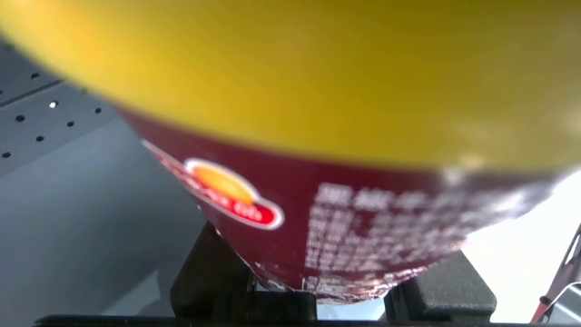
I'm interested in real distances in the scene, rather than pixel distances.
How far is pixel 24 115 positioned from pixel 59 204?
73mm

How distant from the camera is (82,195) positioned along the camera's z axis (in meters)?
0.214

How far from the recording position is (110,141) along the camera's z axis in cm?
24.6

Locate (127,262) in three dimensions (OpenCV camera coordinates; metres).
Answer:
(-0.107, 0.062, 0.193)

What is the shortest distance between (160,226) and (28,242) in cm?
8.0

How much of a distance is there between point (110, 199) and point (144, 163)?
3.8cm

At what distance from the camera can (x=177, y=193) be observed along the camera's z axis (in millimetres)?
227

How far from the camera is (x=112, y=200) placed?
0.708 ft

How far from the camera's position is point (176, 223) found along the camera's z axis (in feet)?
0.702

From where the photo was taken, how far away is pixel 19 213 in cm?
20.0

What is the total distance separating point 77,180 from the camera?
0.723 feet

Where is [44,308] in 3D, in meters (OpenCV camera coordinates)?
(-0.143, 0.082, 0.171)

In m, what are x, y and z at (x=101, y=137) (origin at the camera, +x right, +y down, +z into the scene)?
(-0.158, -0.025, 0.247)

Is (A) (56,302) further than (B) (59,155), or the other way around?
(B) (59,155)

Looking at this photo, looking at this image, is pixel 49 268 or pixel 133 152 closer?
pixel 49 268

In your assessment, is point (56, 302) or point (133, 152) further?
point (133, 152)

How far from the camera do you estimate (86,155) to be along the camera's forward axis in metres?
0.234

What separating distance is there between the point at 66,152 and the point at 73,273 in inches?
4.03

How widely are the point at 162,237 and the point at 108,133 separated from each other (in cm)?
11.0

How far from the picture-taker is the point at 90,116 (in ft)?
0.812
